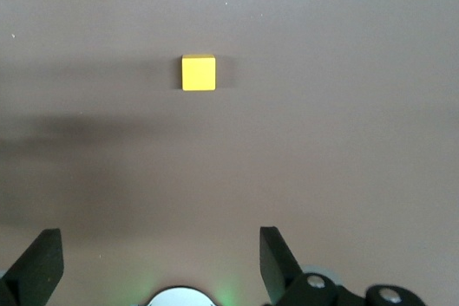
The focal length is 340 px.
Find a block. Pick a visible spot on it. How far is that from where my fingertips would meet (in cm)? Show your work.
Where the fingertips would meet: pixel (161, 233), depth ~ 16.4 cm
Block: pixel (197, 67), depth ~ 50.8 cm
Forward = object depth - fingertip depth = 50.8 - 16.4 = 34.4 cm
Right of the fingertips ~ 3.2 cm
Down from the fingertips ~ -12.7 cm
Distance = sqrt(forward**2 + right**2 + down**2) = sqrt(34.4**2 + 3.2**2 + (-12.7)**2) = 36.8 cm
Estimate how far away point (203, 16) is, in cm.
52.8
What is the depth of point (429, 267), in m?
0.65
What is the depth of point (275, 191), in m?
0.61
